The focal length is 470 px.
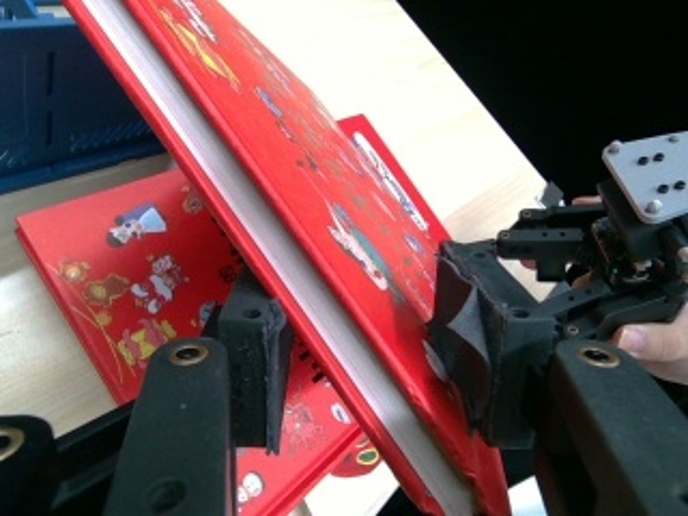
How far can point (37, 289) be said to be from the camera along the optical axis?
21.5 cm

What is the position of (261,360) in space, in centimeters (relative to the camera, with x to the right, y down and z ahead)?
(-1.3, 1.6, 7.5)

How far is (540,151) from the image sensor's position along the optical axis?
88.6cm

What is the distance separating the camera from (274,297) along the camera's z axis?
8.3cm

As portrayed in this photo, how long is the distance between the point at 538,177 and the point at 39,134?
1.506ft

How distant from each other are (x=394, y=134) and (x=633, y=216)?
0.710 feet

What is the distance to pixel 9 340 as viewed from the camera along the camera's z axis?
200 mm

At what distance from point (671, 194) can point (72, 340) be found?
0.969 feet

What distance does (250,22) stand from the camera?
385 millimetres

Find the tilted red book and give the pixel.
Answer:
(323, 203)

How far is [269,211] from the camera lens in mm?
89

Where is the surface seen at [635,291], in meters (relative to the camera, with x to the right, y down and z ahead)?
(0.158, 0.018, 0.259)

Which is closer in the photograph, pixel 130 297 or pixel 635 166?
pixel 130 297

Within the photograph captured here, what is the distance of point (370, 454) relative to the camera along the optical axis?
0.253 m

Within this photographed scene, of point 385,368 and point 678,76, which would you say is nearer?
point 385,368

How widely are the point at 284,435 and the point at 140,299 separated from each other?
3.61 inches

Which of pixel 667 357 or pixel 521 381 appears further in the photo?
pixel 667 357

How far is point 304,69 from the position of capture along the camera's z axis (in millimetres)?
393
